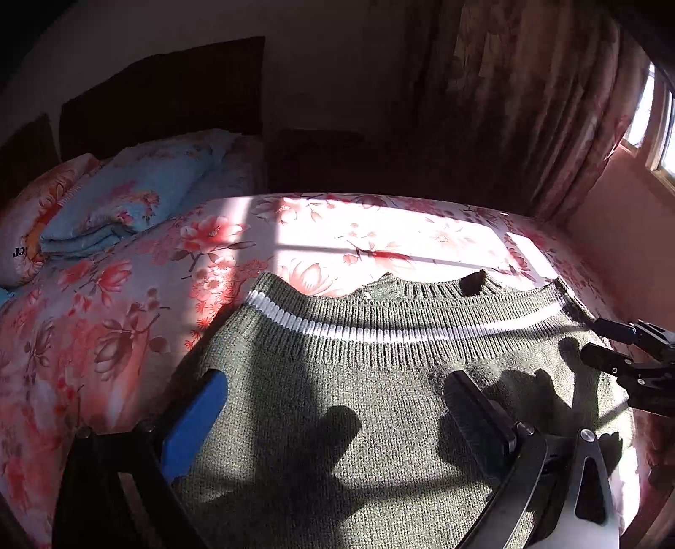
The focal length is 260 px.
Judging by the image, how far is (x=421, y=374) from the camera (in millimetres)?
165

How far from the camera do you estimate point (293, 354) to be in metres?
0.164

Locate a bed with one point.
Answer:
(105,304)

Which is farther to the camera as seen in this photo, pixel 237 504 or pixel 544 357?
pixel 544 357

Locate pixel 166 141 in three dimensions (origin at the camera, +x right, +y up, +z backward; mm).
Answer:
(-675, 613, -739)

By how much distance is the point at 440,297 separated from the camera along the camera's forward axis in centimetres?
22.3

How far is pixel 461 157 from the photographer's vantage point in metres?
0.771

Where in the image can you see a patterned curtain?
(527, 106)

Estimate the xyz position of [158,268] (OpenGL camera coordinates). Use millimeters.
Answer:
(-192, 29, -235)

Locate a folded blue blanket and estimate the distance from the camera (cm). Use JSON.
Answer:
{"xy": [126, 203], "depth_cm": 45.4}

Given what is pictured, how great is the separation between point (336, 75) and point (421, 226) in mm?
1343

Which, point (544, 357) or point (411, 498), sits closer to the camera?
point (411, 498)

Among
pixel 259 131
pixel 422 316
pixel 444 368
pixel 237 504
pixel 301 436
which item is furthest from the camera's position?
pixel 259 131

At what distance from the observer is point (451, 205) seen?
387 mm

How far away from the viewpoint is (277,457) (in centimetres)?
11.8

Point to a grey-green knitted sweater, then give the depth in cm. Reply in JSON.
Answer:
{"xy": [337, 422], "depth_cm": 13.6}

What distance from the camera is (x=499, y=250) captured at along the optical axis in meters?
0.320

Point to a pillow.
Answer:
(25, 237)

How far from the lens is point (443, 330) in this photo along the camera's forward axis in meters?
0.191

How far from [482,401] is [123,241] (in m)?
0.414

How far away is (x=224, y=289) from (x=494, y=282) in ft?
0.867

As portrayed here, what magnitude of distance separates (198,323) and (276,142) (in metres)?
1.369
